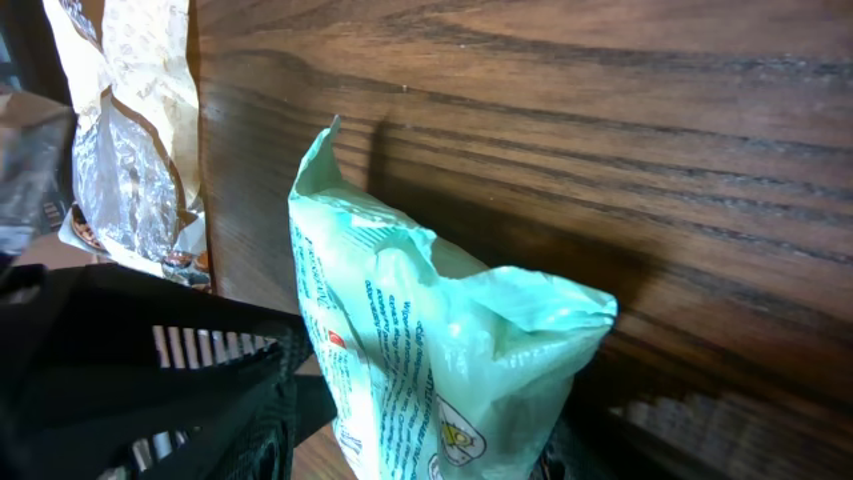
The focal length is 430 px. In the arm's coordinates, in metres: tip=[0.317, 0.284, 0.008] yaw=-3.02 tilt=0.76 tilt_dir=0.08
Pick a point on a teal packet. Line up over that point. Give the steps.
Teal packet: pixel (455, 342)
Spot straight below the gripper: (422, 396)
Gap right in the picture ≈ 0.013 m
Gap up in the picture ≈ 0.025 m
Picture right, in the arm's axes = (cos(yaw), sin(yaw)) = (cos(-3.02), sin(-3.02)) = (-0.993, -0.121)
Picture up, in the arm's axes = (-sin(yaw), cos(yaw)) = (0.121, -0.993)
Move = gap right * picture right + gap up * picture up = 0.013 * (-0.993, -0.121) + 0.025 * (0.121, -0.993) = (-0.010, -0.026) m
New position = tip + move = (0.317, 0.284) + (-0.010, -0.026) = (0.307, 0.258) m
Length of the move = sqrt((-0.010)^2 + (-0.026)^2) = 0.028 m
Lined up to begin with (within 0.02 m)? 0.028 >= 0.02, so no
